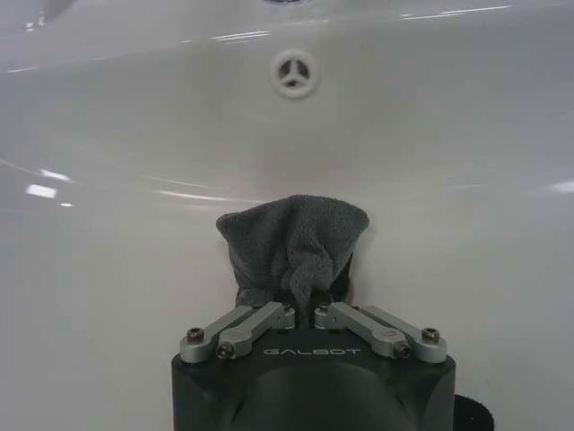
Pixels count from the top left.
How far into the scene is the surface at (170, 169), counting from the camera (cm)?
Close to 25.3 centimetres.

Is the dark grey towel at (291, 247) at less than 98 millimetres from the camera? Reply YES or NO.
NO

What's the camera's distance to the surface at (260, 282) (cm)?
19.7 centimetres.

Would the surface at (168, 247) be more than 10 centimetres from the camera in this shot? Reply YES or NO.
YES

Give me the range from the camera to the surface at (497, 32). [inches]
7.0 inches, roughly.

